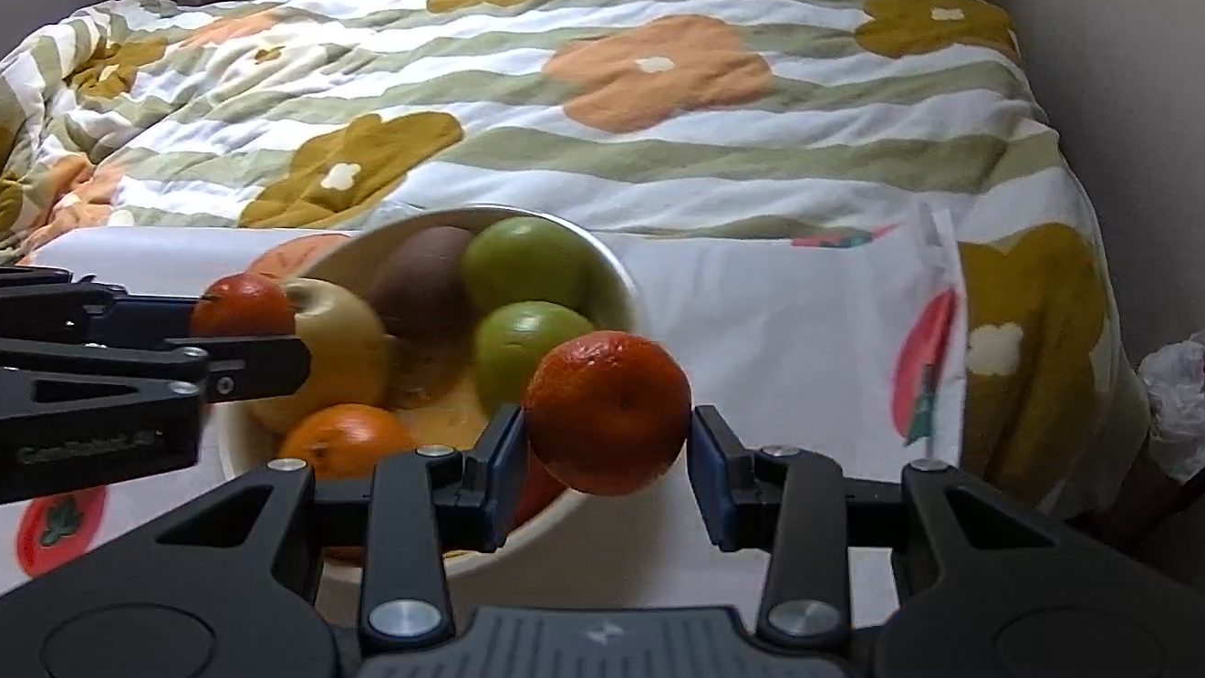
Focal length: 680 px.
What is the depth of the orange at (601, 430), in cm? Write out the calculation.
Physical size ≈ 3.4 cm
Edge pixels: (584, 492), (628, 334)
Size in pixels = √((628 − 584)² + (492 − 334)²) = 164 px
Distance from the camera = focal length × physical size / size in pixels = 680 × 3.4 / 164 = 14.1 cm
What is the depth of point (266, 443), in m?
0.278
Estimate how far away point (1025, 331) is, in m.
0.468
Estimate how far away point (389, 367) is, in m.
0.289
